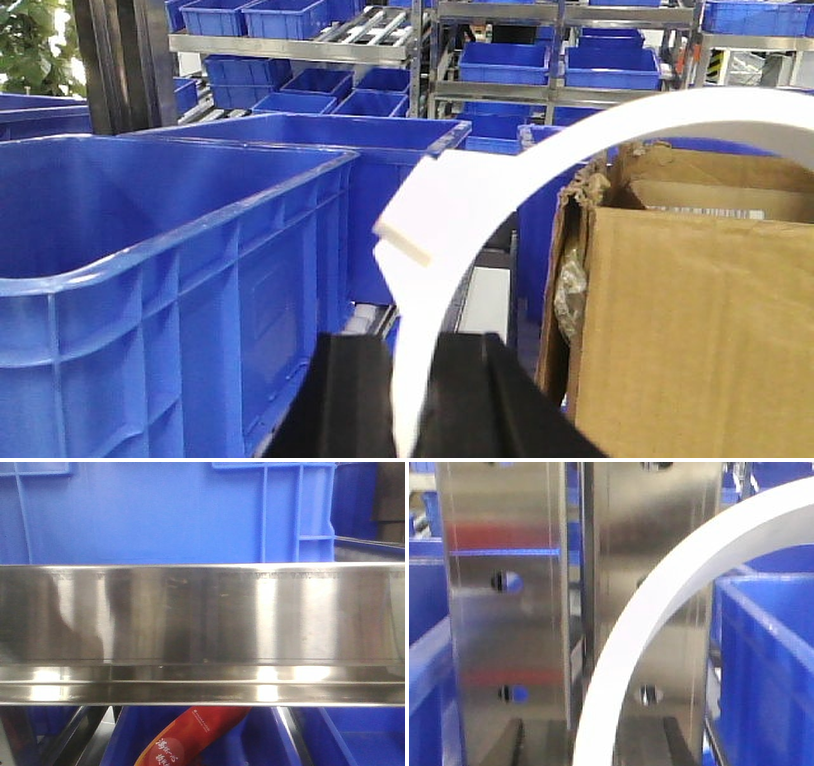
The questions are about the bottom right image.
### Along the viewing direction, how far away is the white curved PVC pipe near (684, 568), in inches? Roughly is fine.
Maybe 4 in.

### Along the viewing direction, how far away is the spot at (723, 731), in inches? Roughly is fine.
Maybe 22 in.

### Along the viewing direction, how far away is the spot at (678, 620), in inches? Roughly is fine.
Maybe 9 in.

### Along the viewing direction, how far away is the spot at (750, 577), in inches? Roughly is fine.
Maybe 23 in.

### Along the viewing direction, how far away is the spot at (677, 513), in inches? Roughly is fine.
Maybe 8 in.

